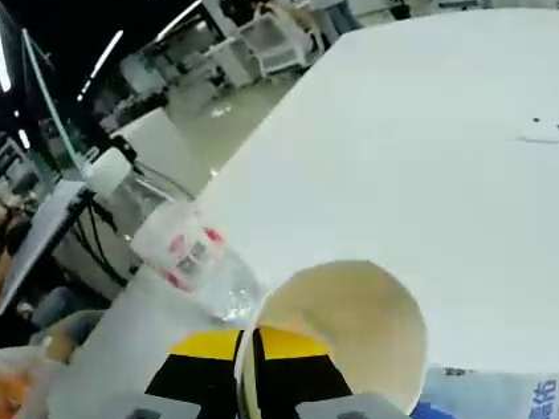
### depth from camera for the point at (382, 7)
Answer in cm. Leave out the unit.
285.2

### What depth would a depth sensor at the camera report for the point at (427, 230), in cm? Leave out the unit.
21.7

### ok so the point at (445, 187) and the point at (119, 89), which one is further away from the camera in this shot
point at (119, 89)

